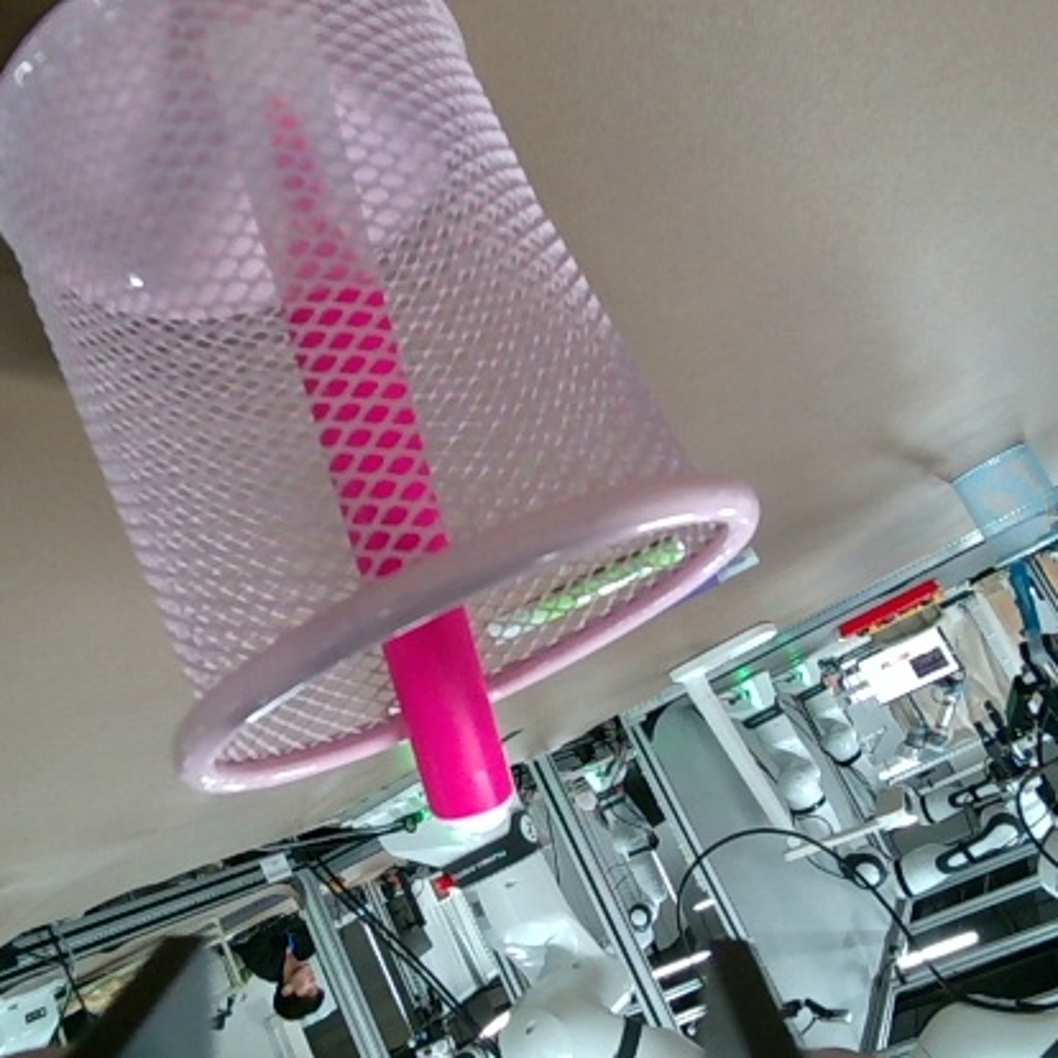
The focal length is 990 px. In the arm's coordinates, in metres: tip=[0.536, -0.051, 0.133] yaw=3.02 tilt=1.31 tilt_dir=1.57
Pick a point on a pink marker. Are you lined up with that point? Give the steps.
Pink marker: at (366, 461)
Where the gripper would land if lowered vertically: (344, 724)
Offset right in the image ≈ 0.023 m
Offset up in the image ≈ 0.065 m
Image right, in the arm's axes = (cos(yaw), sin(yaw)) = (cos(3.02), sin(3.02)) = (-0.993, 0.121)
Image up, in the arm's axes = (-sin(yaw), cos(yaw)) = (-0.121, -0.993)
Move = offset right × image right + offset up × image up = 0.023 × (-0.993, 0.121) + 0.065 × (-0.121, -0.993) = (-0.031, -0.062) m
Goal = tip + move = (0.536, -0.051) + (-0.031, -0.062) = (0.505, -0.113) m
Length of the move = √((-0.031)² + (-0.062)²) = 0.069 m
Lined up (within 0.02 m)? 0.069 ≥ 0.02, so no
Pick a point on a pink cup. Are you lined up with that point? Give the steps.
Pink cup: at (543, 412)
Where the gripper would land if lowered vertically: (344, 724)
Offset right in the image ≈ 0.045 m
Offset up in the image ≈ 0.062 m
Image right, in the arm's axes = (cos(yaw), sin(yaw)) = (cos(3.02), sin(3.02)) = (-0.993, 0.121)
Image up, in the arm's axes = (-sin(yaw), cos(yaw)) = (-0.121, -0.993)
Move = offset right × image right + offset up × image up = 0.045 × (-0.993, 0.121) + 0.062 × (-0.121, -0.993) = (-0.052, -0.056) m
Goal = tip + move = (0.536, -0.051) + (-0.052, -0.056) = (0.484, -0.107) m
Length of the move = √((-0.052)² + (-0.056)²) = 0.076 m
Lined up (within 0.02 m)? 0.076 ≥ 0.02, so no
